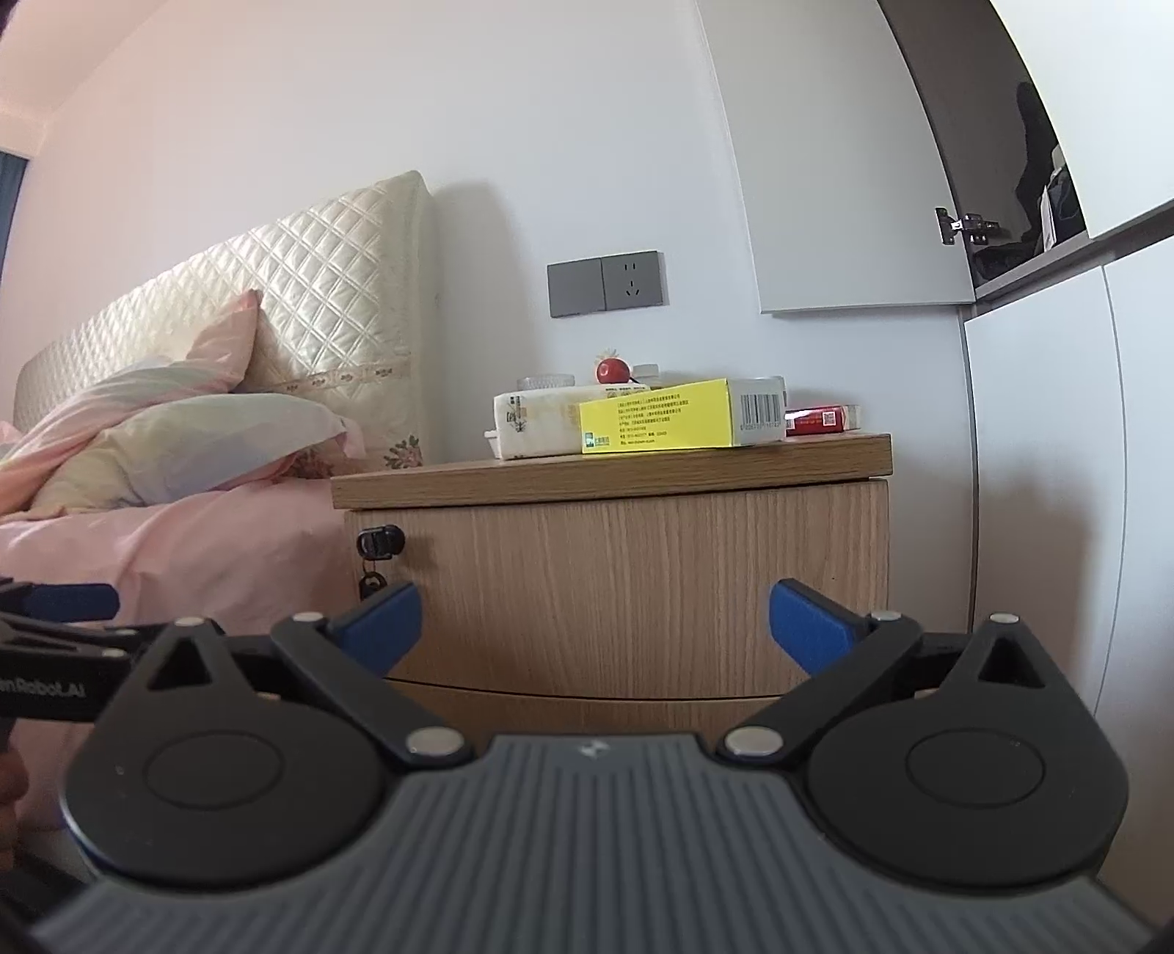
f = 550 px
<question>Before I pick it up, is the yellow box at (727, 412) wider than 7cm? True or false?</question>
<answer>False.</answer>
<question>Camera-to-red ball at (609, 372) range?</question>
<answer>Close to 51.2cm.</answer>
<question>closer to camera: the yellow box at (727, 412) or the light wooden nightstand at (593, 594)?</question>
<answer>Should be the yellow box.</answer>
